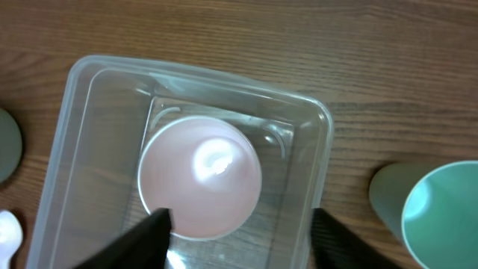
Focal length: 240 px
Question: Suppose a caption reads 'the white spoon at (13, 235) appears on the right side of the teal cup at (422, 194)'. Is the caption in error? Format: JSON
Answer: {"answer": "yes"}

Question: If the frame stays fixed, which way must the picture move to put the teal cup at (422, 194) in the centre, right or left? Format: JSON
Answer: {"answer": "left"}

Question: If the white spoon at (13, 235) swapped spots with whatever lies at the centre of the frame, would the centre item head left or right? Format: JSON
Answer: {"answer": "left"}

